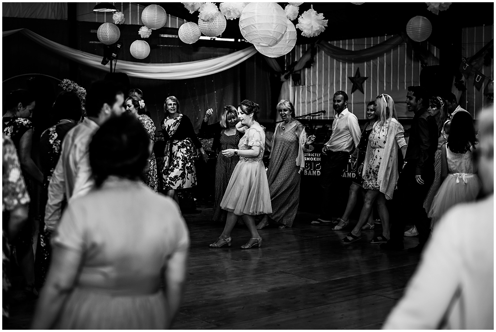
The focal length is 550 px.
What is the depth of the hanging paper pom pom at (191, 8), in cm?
584.0
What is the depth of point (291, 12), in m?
5.668
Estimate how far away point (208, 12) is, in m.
5.684
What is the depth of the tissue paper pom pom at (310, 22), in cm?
560.9
